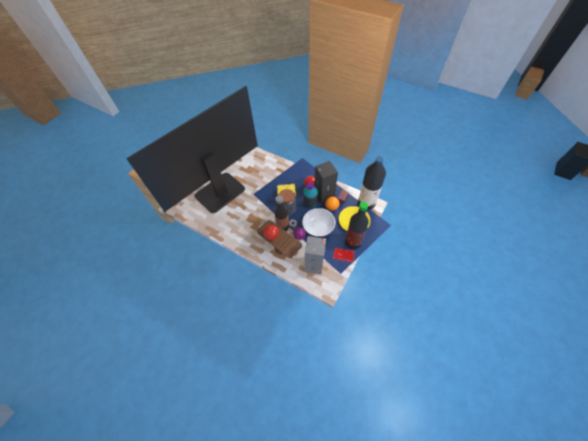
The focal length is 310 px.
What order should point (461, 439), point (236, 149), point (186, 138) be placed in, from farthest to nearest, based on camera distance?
point (461, 439), point (236, 149), point (186, 138)

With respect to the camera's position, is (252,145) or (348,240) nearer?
(348,240)

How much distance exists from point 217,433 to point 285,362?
54.1cm

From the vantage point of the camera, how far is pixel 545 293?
2161 mm

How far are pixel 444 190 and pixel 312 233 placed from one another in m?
1.75

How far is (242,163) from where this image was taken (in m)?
1.68

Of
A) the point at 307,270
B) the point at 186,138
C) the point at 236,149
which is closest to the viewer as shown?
the point at 186,138

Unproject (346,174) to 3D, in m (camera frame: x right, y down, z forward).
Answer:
(0.473, -0.415, 2.774)

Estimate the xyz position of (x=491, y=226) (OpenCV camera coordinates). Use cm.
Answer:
(156.6, 4.7, 245.0)

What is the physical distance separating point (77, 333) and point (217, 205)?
59.65 inches

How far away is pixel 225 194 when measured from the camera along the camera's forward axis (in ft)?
5.12

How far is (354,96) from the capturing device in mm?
2308

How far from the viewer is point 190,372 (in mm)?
1973

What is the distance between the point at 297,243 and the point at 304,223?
0.16 meters

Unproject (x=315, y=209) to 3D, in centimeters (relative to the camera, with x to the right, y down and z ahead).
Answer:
(10.2, -5.0, 146.6)

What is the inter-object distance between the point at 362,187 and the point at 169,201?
33.73 inches

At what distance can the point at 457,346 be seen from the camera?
200.1 cm

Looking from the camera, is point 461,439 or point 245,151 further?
point 461,439

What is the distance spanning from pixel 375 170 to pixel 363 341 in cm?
126.2

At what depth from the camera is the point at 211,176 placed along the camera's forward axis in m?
1.41

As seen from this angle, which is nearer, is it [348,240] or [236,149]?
[348,240]

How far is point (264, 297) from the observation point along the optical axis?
7.259 ft

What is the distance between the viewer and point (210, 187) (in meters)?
1.58
